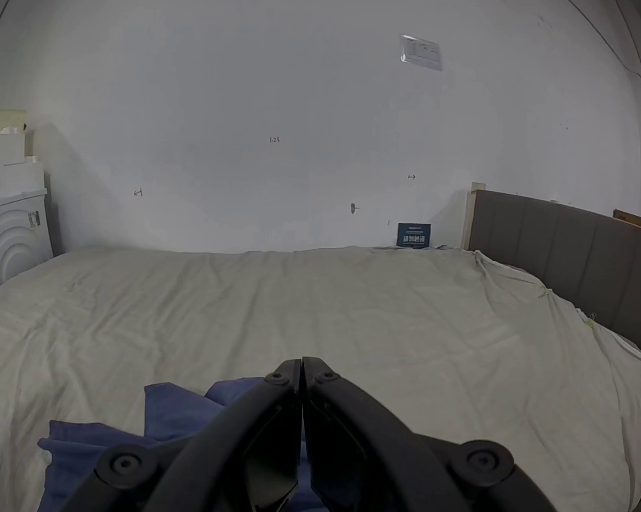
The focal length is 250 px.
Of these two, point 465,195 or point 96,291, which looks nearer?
point 96,291

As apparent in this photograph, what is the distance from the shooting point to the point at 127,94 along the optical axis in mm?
771

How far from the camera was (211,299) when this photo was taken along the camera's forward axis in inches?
23.11

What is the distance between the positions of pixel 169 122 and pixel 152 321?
878 millimetres

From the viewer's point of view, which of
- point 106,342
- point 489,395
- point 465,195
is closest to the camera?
point 489,395

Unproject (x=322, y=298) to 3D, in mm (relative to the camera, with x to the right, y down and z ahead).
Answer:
(4, 108, 627)

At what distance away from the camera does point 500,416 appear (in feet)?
0.870

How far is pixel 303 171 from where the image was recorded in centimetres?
100.3

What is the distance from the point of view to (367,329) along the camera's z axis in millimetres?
496

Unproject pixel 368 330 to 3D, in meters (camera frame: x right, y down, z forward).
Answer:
(0.100, 0.153, 0.497)

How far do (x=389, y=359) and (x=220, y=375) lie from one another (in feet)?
0.938

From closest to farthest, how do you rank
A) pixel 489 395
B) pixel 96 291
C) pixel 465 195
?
pixel 489 395 → pixel 96 291 → pixel 465 195

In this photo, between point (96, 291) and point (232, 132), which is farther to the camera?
point (232, 132)

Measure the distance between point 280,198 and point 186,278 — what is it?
0.514 meters

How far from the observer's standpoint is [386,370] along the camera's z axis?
1.266 ft

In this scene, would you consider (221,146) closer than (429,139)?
Yes

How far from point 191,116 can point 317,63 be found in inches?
23.10

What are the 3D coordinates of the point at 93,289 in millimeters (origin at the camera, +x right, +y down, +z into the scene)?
(-678, 104, 543)

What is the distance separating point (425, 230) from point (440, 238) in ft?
0.336

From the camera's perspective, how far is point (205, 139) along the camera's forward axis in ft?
2.968

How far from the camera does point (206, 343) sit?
0.424m

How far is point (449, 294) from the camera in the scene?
2.098 feet

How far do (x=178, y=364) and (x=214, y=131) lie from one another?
3.004ft
